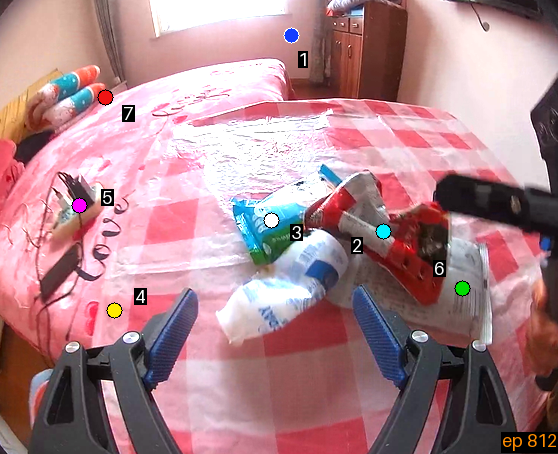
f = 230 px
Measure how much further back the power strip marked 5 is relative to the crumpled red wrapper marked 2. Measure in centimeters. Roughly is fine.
22 cm.
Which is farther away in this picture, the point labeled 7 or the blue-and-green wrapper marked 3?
The point labeled 7.
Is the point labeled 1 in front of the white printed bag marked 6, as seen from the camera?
Nope.
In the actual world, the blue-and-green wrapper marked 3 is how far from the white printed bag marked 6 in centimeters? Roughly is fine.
16 cm.
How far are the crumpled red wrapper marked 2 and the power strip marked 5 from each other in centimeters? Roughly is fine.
55 cm.
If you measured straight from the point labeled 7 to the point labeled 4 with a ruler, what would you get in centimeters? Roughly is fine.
233 cm.
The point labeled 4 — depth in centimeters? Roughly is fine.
16 cm.
